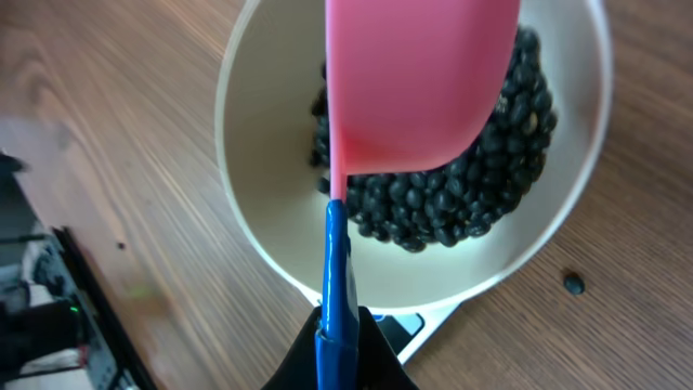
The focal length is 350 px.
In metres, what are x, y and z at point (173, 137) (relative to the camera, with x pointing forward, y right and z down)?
(0.376, -0.182, -0.062)

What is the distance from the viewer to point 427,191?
0.18 m

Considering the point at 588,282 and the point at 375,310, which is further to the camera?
the point at 588,282

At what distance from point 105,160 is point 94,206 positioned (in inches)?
2.67

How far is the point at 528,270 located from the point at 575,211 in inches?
1.65

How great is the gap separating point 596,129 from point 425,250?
10.2 cm

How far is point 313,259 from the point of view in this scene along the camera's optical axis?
0.612ft

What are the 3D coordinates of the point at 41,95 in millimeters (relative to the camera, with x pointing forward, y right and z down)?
(548, -476, -155)

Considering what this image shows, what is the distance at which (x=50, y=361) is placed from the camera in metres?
0.40

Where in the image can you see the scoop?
[417,88]

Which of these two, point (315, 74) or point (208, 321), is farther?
point (208, 321)

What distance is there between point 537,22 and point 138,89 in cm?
42.2

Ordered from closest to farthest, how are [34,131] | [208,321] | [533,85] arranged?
[533,85]
[208,321]
[34,131]

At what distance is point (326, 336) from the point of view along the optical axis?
6.3cm

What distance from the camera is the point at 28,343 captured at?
0.39 m

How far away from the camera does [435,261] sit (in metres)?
0.18

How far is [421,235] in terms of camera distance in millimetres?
187

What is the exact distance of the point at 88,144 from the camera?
0.47m
